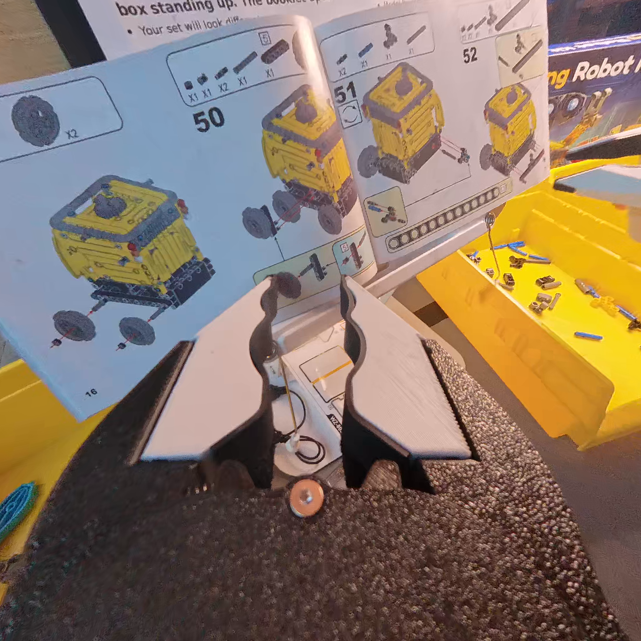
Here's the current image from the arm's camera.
The estimated depth of the pale stand @ (x=431, y=247) from the camera is 0.201 m.
Given the surface at (x=455, y=41) and the blue kit box @ (x=605, y=86), the farther one from the lens is the blue kit box @ (x=605, y=86).
In this image, the depth of the dark table @ (x=617, y=530) is roughly 0.224 m.
